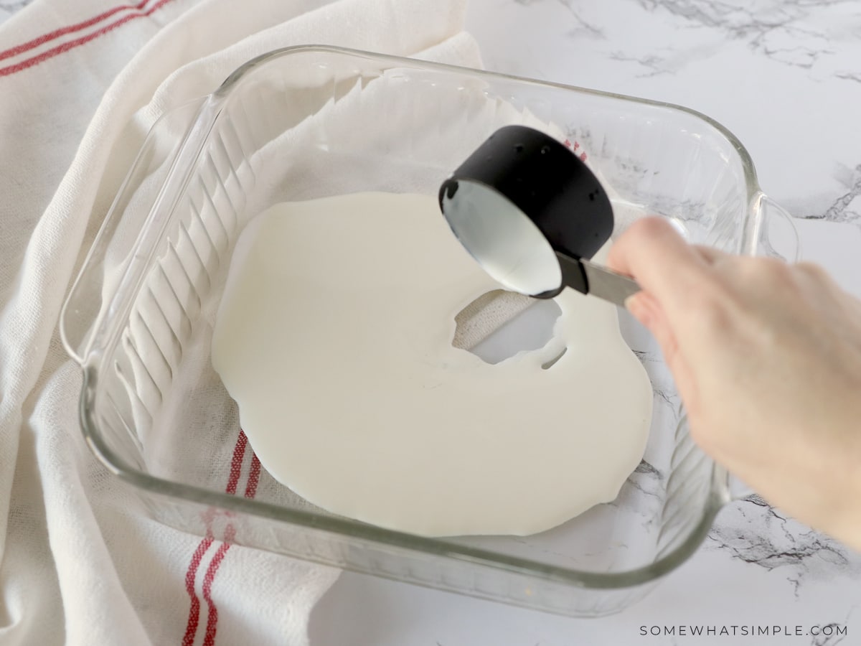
Let me know the depth of the black measuring cup @ (532, 215). 41.3 cm
